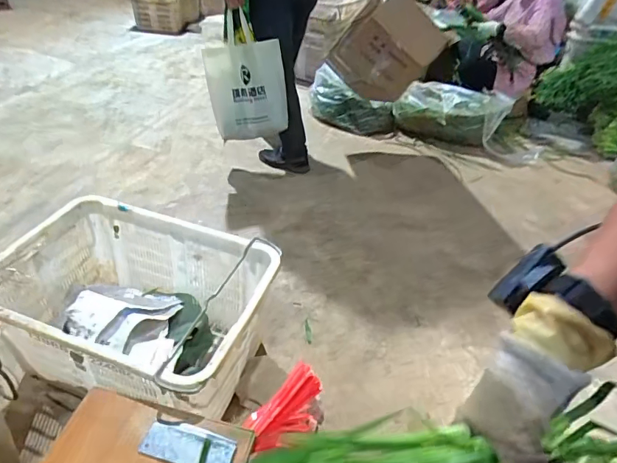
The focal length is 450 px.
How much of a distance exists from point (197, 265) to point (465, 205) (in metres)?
1.294

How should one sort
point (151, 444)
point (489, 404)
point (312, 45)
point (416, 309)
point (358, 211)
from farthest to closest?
point (312, 45) → point (358, 211) → point (416, 309) → point (151, 444) → point (489, 404)

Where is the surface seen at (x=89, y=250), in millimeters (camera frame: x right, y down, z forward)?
(-699, 60, 1412)

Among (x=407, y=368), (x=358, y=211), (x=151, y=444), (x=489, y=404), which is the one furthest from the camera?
(x=358, y=211)

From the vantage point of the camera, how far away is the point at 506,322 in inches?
59.46

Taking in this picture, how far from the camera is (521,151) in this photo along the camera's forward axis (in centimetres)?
246.4

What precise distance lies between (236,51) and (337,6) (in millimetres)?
885

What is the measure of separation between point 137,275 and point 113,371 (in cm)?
47.1

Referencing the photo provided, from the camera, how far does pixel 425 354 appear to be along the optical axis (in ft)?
4.586

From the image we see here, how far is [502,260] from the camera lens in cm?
178.4

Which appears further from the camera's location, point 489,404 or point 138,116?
point 138,116

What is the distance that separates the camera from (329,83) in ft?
8.052

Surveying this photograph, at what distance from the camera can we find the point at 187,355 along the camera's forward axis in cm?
125.5

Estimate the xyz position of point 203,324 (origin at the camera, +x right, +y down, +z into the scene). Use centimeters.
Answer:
(-29.2, 25.5, 123.7)

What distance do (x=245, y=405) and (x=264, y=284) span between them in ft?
1.135

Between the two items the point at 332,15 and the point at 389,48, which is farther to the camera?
the point at 332,15

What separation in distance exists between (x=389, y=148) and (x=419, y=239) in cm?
71.5

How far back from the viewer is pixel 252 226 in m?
1.848

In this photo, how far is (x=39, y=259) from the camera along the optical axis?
124.6 centimetres

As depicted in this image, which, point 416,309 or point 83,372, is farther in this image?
point 416,309

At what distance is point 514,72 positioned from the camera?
2.443 meters

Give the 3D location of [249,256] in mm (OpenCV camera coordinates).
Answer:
(-161, 69, 1219)

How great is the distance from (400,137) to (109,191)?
4.875ft
